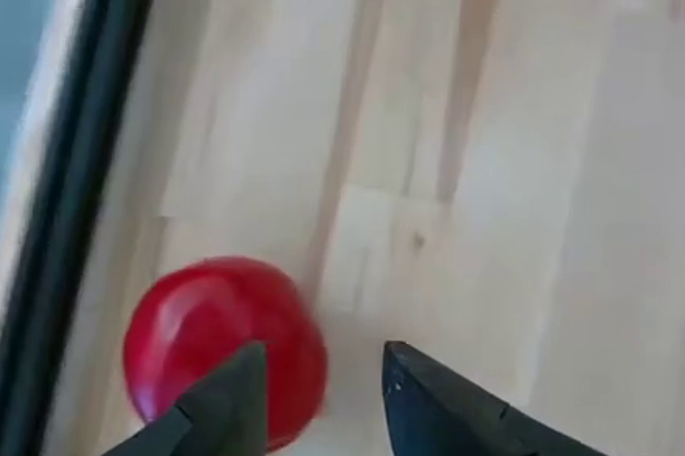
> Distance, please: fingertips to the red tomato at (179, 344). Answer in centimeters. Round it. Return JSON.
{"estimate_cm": 5}
